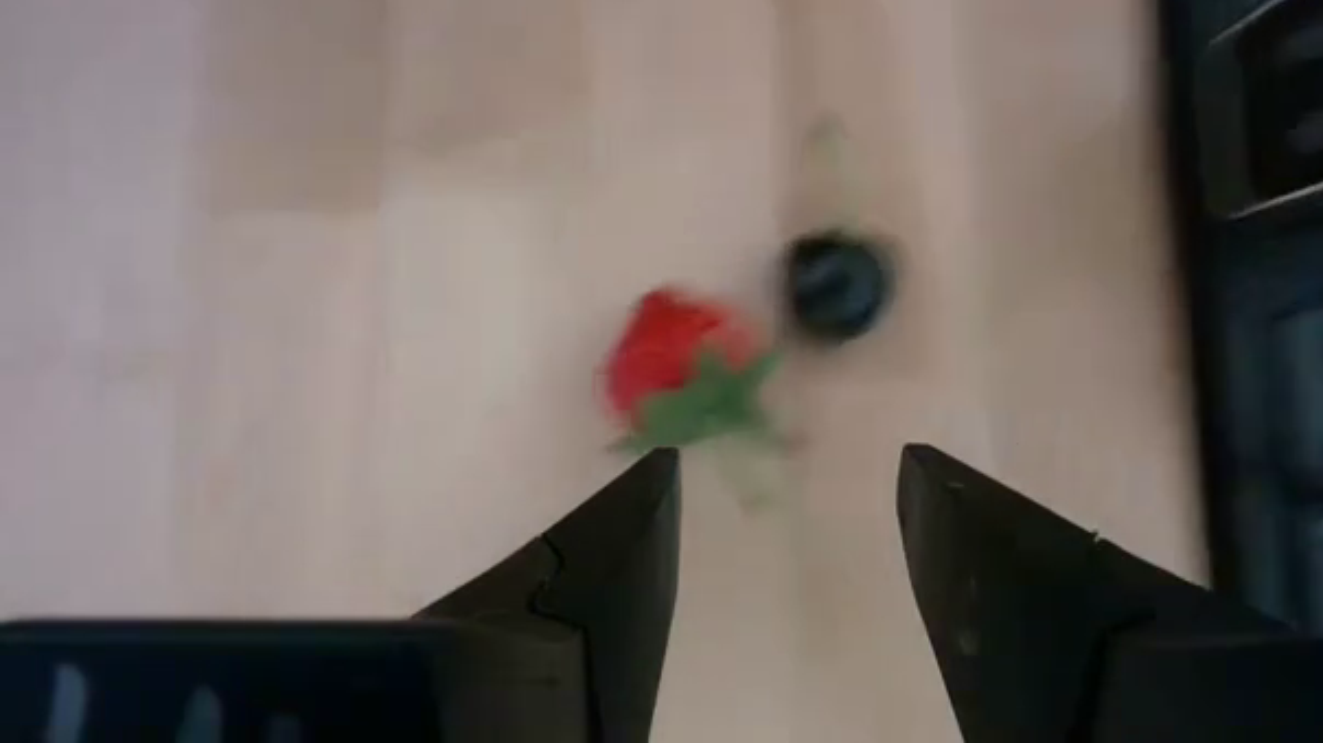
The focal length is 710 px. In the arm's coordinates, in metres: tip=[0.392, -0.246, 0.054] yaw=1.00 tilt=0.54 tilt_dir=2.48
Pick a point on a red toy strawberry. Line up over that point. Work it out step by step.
Red toy strawberry: at (688, 369)
Spot straight below the gripper: (740, 483)
Error right in the picture ~ -0.012 m
Error up in the picture ~ 0.021 m
Picture right, in the arm's axes = (cos(yaw), sin(yaw)) = (cos(1.00), sin(1.00)) = (0.540, 0.841)
Picture up, in the arm's axes = (-sin(yaw), cos(yaw)) = (-0.841, 0.540)
Move = error right * picture right + error up * picture up = -0.012 * (0.540, 0.841) + 0.021 * (-0.841, 0.540) = (-0.024, 0.001) m
Goal = tip + move = (0.392, -0.246) + (-0.024, 0.001) = (0.368, -0.245) m
Distance to move = sqrt((-0.024)**2 + 0.001**2) = 0.024 m
Lined up to begin with (within 0.02 m)? 0.024 >= 0.02, so no
